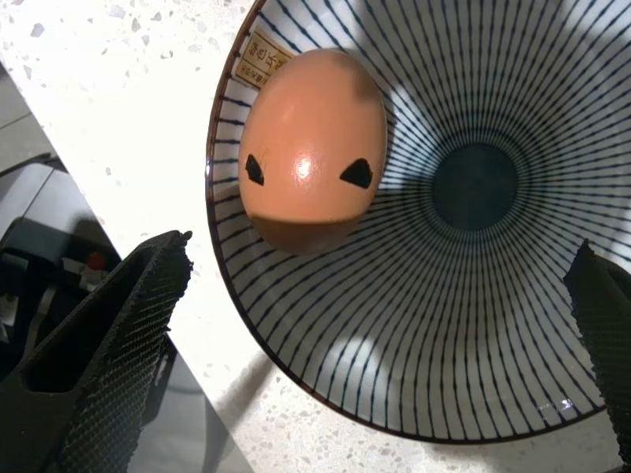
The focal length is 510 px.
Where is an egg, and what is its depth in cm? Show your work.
Position in the image: (315, 124)
Edges: (302, 253), (322, 49)
Size in pixels = √((322 - 302)² + (253 - 49)²) = 205 px
True size ≈ 5.7 cm
Depth = focal length · true size / size in pixels = 510 · 5.7 / 205 = 14.2 cm
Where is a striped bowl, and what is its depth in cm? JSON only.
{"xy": [590, 112], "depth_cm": 17.0}
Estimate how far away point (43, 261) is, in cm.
79.4
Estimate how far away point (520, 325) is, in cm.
19.7
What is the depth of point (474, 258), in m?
0.188
